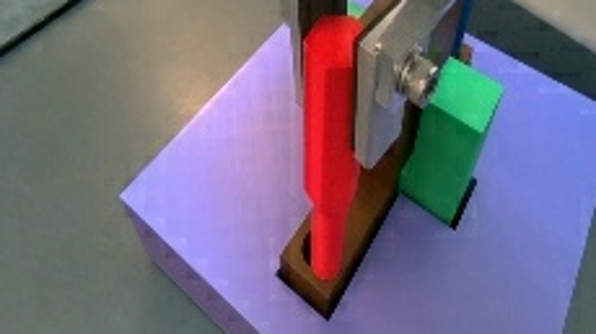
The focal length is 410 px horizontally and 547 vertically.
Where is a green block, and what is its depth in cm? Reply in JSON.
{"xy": [454, 125], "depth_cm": 19.3}
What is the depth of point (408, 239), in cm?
22.3
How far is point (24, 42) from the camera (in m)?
0.375
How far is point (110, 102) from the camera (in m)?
0.342
